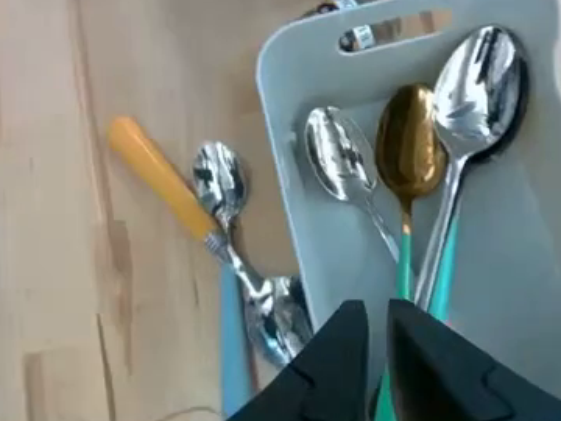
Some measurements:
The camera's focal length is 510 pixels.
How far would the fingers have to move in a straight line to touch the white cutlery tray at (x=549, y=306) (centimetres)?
18.6
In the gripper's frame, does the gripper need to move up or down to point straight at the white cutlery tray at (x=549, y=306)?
down
